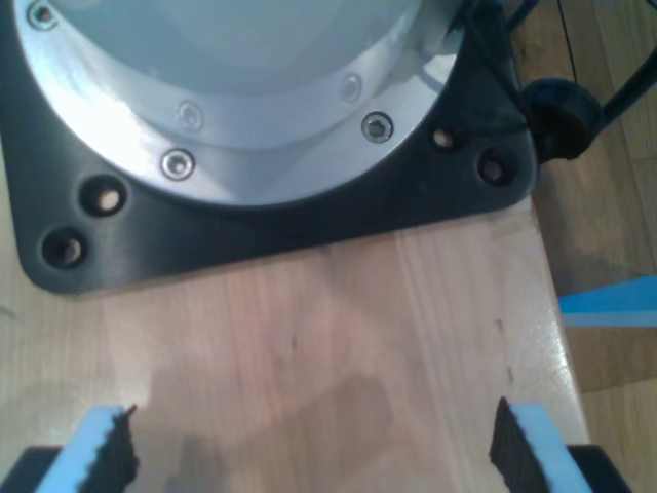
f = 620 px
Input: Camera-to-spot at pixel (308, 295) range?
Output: 18.1 centimeters.
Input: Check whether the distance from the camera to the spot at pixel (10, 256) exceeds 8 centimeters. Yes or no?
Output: Yes.
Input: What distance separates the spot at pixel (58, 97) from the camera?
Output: 16.3 centimeters.
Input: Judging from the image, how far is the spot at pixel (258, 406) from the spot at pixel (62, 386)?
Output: 5.4 centimeters.
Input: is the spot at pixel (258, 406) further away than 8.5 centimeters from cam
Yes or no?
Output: Yes.
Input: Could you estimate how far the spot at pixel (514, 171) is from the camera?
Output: 18.5 centimeters.
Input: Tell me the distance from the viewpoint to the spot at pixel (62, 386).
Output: 17.4 centimeters.
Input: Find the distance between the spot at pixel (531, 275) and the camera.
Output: 18.7 centimeters.
